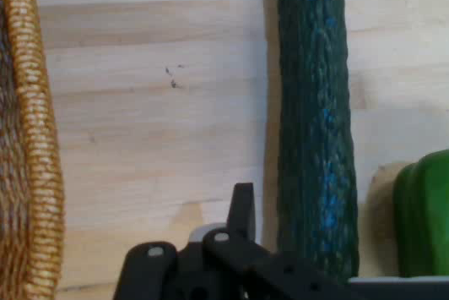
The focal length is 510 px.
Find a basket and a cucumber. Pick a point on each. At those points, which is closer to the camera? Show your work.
Basket: pixel (30, 177), depth ≈ 18.1 cm
Cucumber: pixel (317, 210), depth ≈ 23.4 cm
Depths: 18.1 < 23.4
Closer to the camera: basket
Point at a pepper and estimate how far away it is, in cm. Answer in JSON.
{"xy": [437, 191], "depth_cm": 23.5}
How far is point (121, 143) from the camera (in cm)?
26.2
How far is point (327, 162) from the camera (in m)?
0.24
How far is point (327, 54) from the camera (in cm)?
25.9
